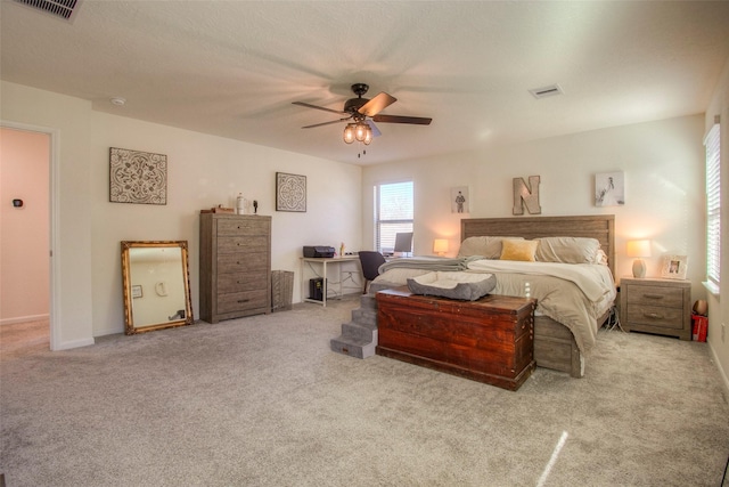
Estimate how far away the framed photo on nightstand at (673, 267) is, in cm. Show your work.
Edge pixels: (660, 266), (687, 266)
Actual size ≈ 30.3 cm
Size in the image = 687 - 660 = 27 px
Focal length ≈ 360 px
Distance from the camera = focal length * actual size / size in the image = 360 * 30.3 / 27 = 404.0 cm
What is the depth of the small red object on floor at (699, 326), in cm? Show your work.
Edge pixels: (699, 314), (699, 342)
Actual size ≈ 29.0 cm
Size in the image = 342 - 314 = 28 px
Distance from the camera = focal length * actual size / size in the image = 360 * 29.0 / 28 = 372.9 cm
